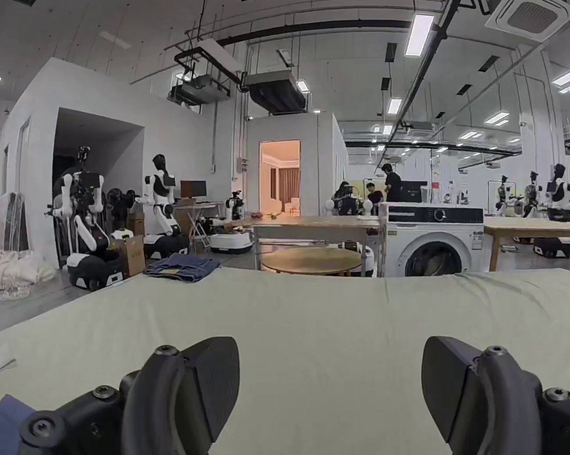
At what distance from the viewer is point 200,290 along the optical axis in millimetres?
811

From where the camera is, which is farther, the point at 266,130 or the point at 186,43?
the point at 266,130

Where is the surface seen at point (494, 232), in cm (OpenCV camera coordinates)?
(118.5, 3.0, 108.8)

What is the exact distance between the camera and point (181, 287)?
82.5 cm

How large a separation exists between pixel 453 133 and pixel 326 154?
16.493ft

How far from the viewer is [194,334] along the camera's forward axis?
0.526 m

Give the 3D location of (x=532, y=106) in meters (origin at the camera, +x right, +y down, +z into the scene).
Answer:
(6.025, -3.127, 3.584)

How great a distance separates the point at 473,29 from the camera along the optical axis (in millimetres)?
3508

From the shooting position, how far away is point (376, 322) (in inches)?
22.23

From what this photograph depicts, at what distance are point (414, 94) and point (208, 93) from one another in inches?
204.56

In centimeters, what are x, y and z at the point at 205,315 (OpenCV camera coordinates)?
(-21.9, 23.3, 63.2)

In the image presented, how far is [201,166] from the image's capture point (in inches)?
236.21

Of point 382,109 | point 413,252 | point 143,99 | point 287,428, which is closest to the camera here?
point 287,428

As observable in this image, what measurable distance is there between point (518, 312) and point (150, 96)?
5929 millimetres

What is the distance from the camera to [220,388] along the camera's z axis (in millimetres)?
104

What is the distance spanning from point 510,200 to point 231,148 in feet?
23.812

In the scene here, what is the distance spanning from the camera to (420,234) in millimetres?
1203

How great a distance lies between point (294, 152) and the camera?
6871mm

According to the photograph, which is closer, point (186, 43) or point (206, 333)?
point (206, 333)

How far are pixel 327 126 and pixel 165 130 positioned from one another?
3.931 m

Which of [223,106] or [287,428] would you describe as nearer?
[287,428]

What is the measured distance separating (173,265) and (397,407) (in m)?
0.929

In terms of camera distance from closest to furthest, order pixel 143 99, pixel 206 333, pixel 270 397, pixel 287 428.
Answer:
pixel 287 428
pixel 270 397
pixel 206 333
pixel 143 99
